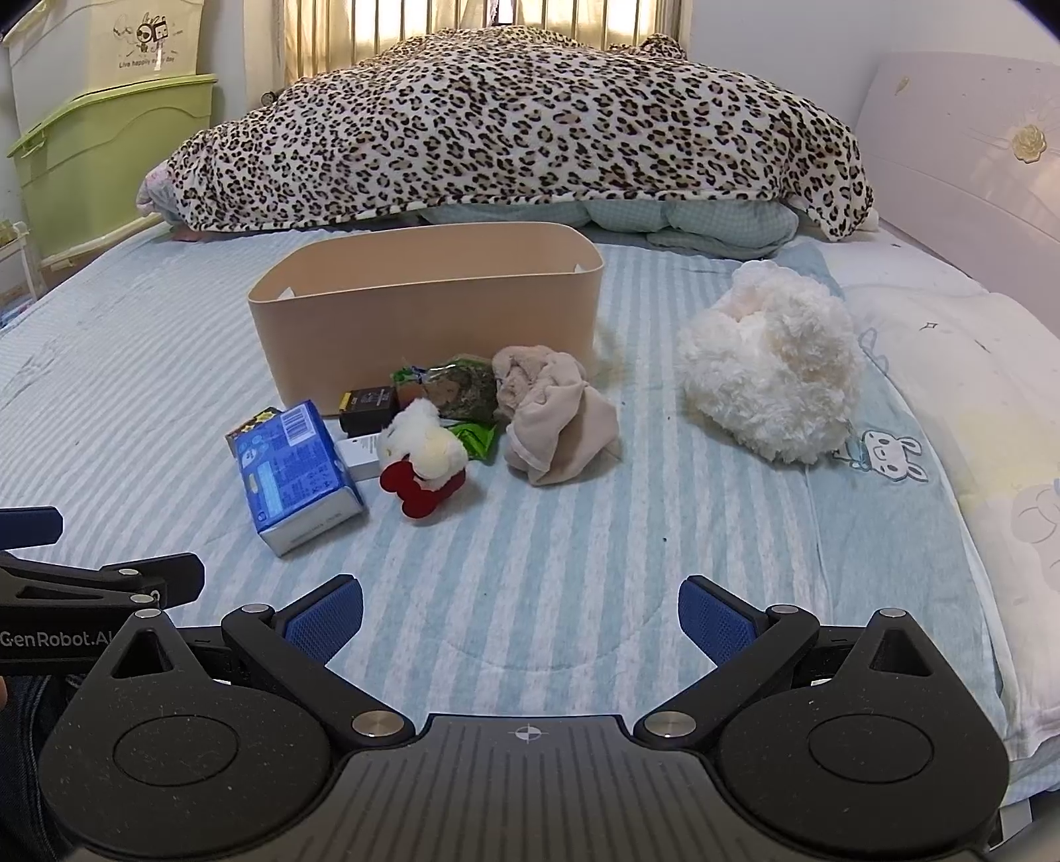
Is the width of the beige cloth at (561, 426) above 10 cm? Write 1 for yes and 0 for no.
0
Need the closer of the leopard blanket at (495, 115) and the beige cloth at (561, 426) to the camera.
The beige cloth
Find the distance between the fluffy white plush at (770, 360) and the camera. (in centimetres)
34.3 cm
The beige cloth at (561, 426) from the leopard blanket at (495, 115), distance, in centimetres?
65.3 cm
